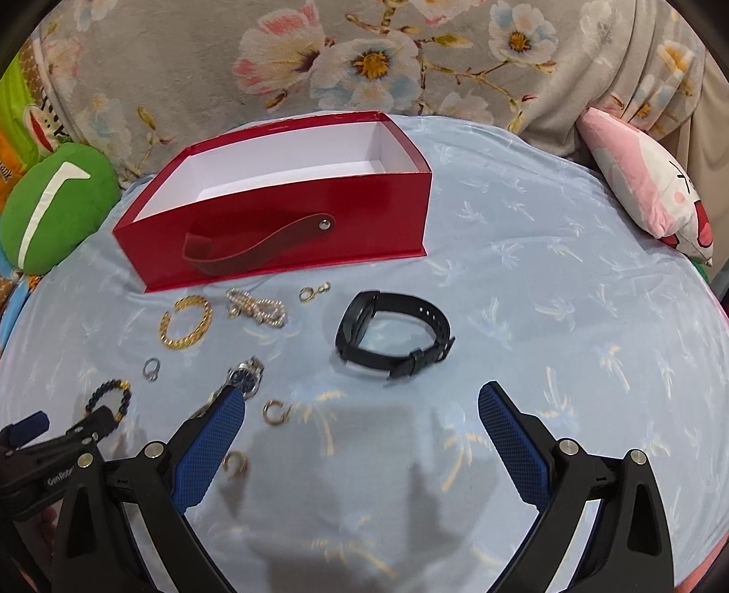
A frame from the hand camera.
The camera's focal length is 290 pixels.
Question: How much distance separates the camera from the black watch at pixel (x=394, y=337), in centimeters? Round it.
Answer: 22 centimeters

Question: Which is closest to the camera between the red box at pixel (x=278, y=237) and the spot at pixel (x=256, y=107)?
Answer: the red box at pixel (x=278, y=237)

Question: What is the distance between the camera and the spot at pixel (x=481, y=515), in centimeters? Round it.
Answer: 13 centimeters

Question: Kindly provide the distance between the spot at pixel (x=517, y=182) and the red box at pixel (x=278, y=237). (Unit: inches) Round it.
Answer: 16 inches

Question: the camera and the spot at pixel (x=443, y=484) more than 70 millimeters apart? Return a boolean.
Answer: true

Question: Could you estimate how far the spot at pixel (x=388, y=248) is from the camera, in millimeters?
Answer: 287 millimeters

